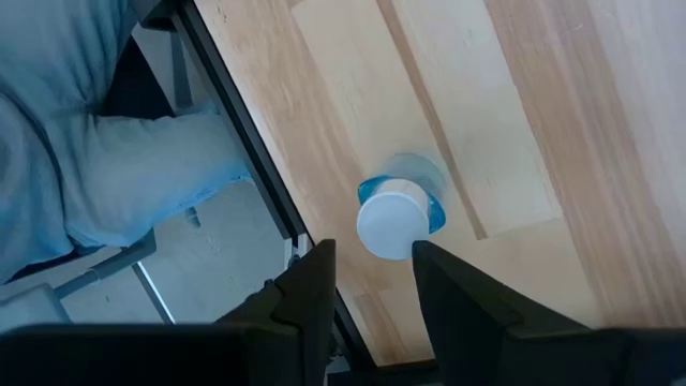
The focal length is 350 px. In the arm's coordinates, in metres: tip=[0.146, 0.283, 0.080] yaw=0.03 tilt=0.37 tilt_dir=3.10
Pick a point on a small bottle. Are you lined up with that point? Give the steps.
Small bottle: pixel (392, 218)
Where the gripper would land: (388, 233)
Gap right in the image ≈ 0.001 m
Gap up in the image ≈ 0.006 m
Image right, in the arm's axes = (cos(yaw), sin(yaw)) = (cos(0.03), sin(0.03)) = (1.000, 0.030)
Image up, in the arm's axes = (-sin(yaw), cos(yaw)) = (-0.030, 1.000)
Move = gap right * image right + gap up * image up = 0.001 * (1.000, 0.030) + 0.006 * (-0.030, 1.000) = (0.001, 0.006) m
Goal = tip + move = (0.146, 0.283) + (0.001, 0.006) = (0.147, 0.289) m
Distance to move = sqrt(0.001^2 + 0.006^2) = 0.006 m
Lined up (within 0.02 m)? 0.006 < 0.02, so yes
